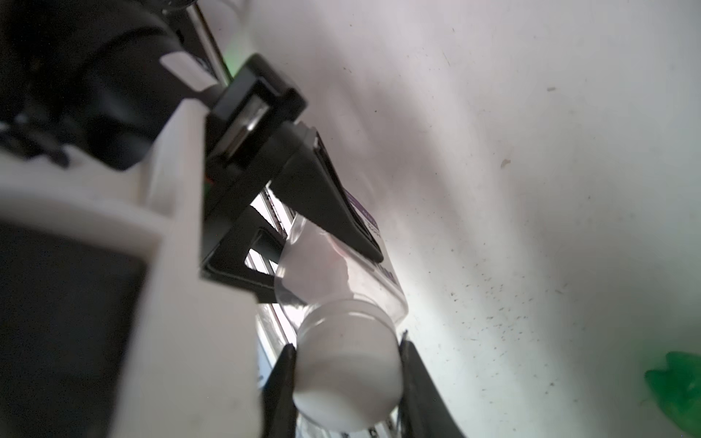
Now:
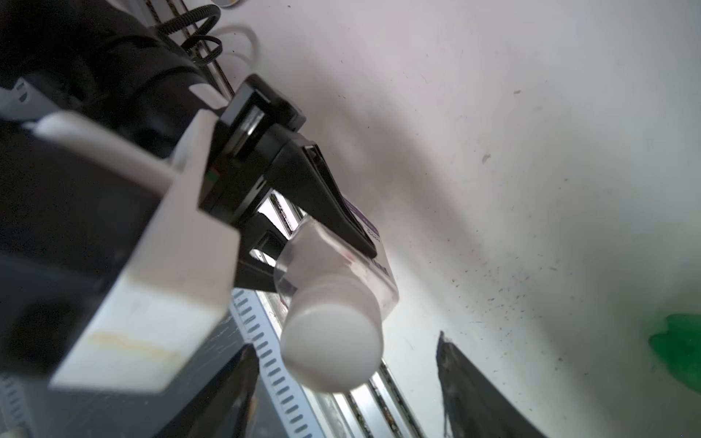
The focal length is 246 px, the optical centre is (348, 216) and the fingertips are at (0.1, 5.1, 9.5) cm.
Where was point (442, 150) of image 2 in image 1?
[457, 147]
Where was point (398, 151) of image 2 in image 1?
[407, 143]
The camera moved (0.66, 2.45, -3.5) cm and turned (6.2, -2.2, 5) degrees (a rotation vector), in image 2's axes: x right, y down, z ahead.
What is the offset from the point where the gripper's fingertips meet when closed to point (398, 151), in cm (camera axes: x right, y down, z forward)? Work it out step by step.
Match in image 1: (407, 143)
Lens distortion: small
Corrected for the turn = (407, 143) rotated by (-6.2, 2.2, -5) degrees = (410, 165)
Shift in y = 165 - 151 = 14 px
Pixels from centre = 165 - 216 = -51 px
Depth = (focal length * move down - pixels from centre * move ahead) / shift = (246 * 2.45 - (-51) * (-3.5)) / 14 = (602.7 - 178.5) / 14 = 424.2 / 14 = 30.3 cm
Right of the camera ~ 6.1 cm
Down from the camera ~ -7.5 cm
Offset = (right, down, depth) - fingertips = (6.1, -7.5, 30.3) - (0.1, 5.1, 9.5) = (6.0, -12.6, 20.8) cm
Is that point where the fingertips would close? no
